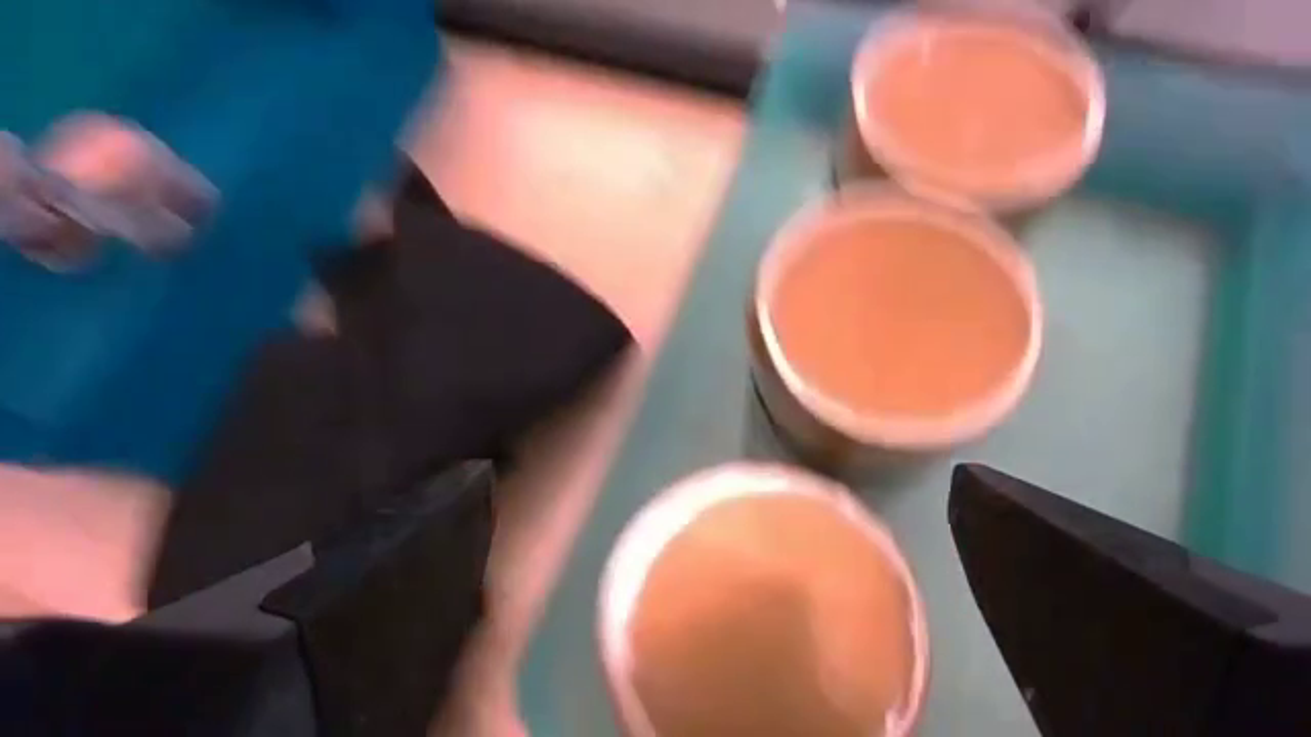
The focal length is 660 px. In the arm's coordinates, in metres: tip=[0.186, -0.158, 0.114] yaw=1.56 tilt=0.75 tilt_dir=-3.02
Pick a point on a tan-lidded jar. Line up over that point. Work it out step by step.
Tan-lidded jar: pixel (894, 316)
Where the gripper would land: (723, 499)
Gap right in the picture ≈ 0.036 m
Gap up in the picture ≈ 0.036 m
Picture right, in the arm's axes = (cos(yaw), sin(yaw)) = (cos(1.56), sin(1.56)) = (0.011, 1.000)
Picture up, in the arm's axes = (-sin(yaw), cos(yaw)) = (-1.000, 0.011)
Move = gap right * picture right + gap up * picture up = 0.036 * (0.011, 1.000) + 0.036 * (-1.000, 0.011) = (-0.036, 0.036) m
Goal = tip + move = (0.186, -0.158) + (-0.036, 0.036) = (0.150, -0.122) m
Distance to move = sqrt((-0.036)^2 + 0.036^2) = 0.051 m
Lined up already (within 0.02 m)? 0.051 >= 0.02, so no
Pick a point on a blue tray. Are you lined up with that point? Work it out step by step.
Blue tray: pixel (1158, 428)
Where the gripper would land: (723, 499)
Gap right in the picture ≈ 0.148 m
Gap up in the picture ≈ 0.044 m
Picture right, in the arm's axes = (cos(yaw), sin(yaw)) = (cos(1.56), sin(1.56)) = (0.011, 1.000)
Picture up, in the arm's axes = (-sin(yaw), cos(yaw)) = (-1.000, 0.011)
Move = gap right * picture right + gap up * picture up = 0.148 * (0.011, 1.000) + 0.044 * (-1.000, 0.011) = (-0.042, 0.148) m
Goal = tip + move = (0.186, -0.158) + (-0.042, 0.148) = (0.144, -0.010) m
Distance to move = sqrt((-0.042)^2 + 0.148^2) = 0.154 m
Lined up (within 0.02 m)? 0.154 >= 0.02, so no
